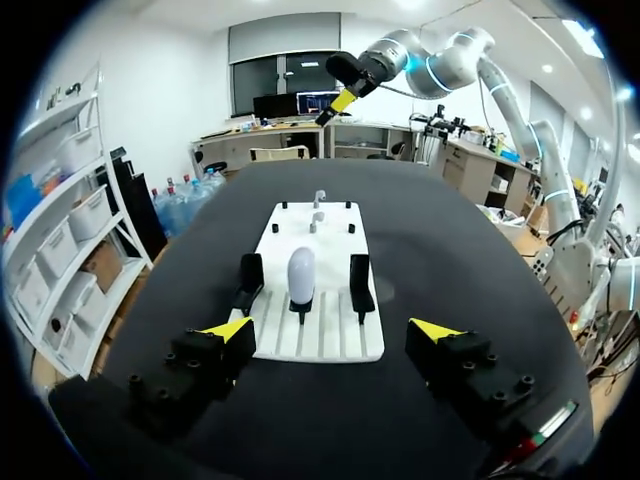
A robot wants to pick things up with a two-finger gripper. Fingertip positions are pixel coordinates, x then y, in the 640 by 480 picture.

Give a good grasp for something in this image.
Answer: [[279, 286], [326, 287]]

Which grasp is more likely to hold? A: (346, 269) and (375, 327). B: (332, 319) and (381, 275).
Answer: A

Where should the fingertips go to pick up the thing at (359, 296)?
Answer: [[339, 295], [378, 294]]

